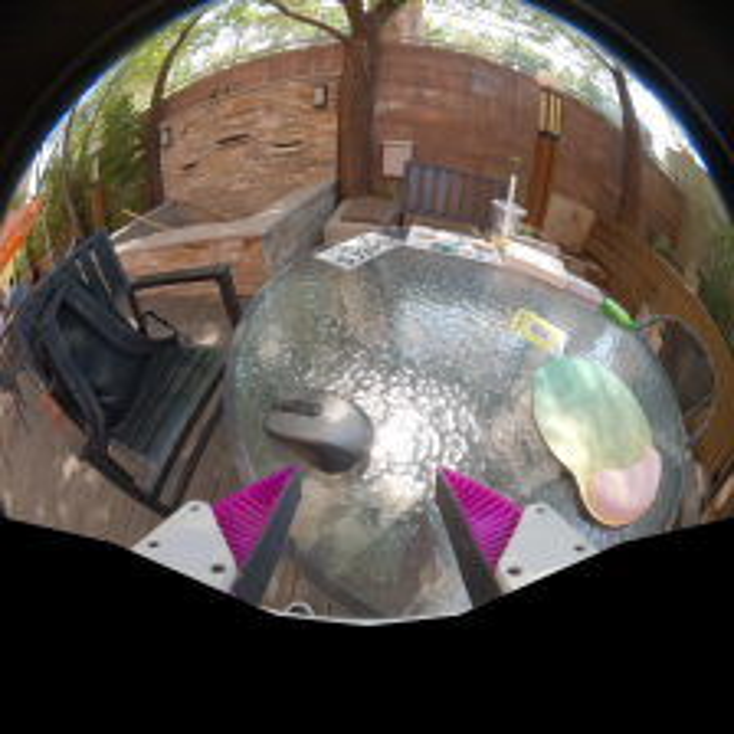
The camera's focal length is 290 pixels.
After trading the spots of the grey computer mouse and the small card at (525, 326), which way would the grey computer mouse have moved in the picture, left or right?
[a] left [b] right
Answer: b
If this camera image were flipped horizontally once, which side of the small card at (525, 326) would the grey computer mouse be on: right or left?
[a] right [b] left
Answer: a
Were the two exactly the same model, which would appear bigger in this gripper's view, the grey computer mouse or the small card at (525, 326)?
[a] the grey computer mouse [b] the small card
Answer: a
In a camera coordinate system whose z axis points into the scene, would the small card at (525, 326) sit at a lower z than the grey computer mouse?
[a] yes [b] no
Answer: b
